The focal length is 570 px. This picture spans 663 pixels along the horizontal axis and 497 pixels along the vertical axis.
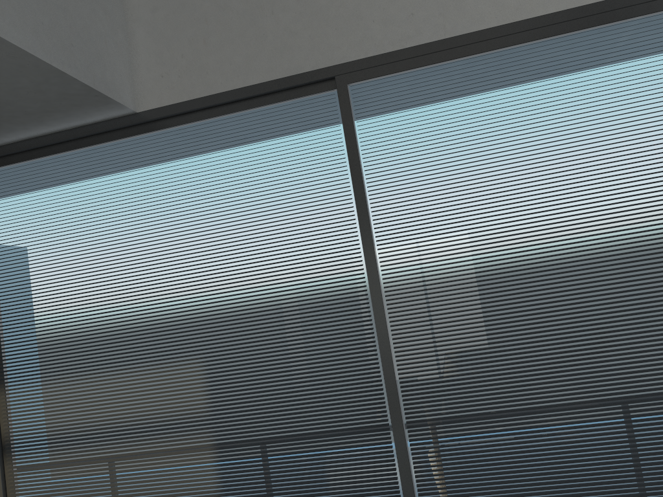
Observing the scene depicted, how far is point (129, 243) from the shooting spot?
2755 mm

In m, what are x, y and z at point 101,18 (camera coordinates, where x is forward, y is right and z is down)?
(2.59, -1.04, -1.04)

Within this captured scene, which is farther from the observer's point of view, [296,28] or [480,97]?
[296,28]

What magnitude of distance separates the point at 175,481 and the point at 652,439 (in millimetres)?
2007

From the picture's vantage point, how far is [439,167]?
2.45 m

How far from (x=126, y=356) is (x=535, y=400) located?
1.82 m

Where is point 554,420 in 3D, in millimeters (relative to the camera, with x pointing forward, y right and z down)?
(2283, 887, 686)

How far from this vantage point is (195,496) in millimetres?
2579

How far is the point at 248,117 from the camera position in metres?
2.67

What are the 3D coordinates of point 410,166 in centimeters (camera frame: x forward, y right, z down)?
(247, 34, -35)

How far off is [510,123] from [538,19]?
17.7 inches

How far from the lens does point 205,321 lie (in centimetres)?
265

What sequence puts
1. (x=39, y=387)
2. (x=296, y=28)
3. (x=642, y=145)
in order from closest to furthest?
(x=642, y=145)
(x=296, y=28)
(x=39, y=387)

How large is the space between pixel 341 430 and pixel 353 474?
19cm

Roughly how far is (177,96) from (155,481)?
179 cm

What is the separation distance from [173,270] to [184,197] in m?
0.35

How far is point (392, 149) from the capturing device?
2496mm

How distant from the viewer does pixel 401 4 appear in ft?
8.30

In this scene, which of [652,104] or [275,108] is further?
[275,108]

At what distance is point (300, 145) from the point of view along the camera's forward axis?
8.57 ft

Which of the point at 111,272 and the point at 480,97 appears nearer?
the point at 480,97

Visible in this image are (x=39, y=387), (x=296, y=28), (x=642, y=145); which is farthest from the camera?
(x=39, y=387)

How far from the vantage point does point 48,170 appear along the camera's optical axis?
2874 mm
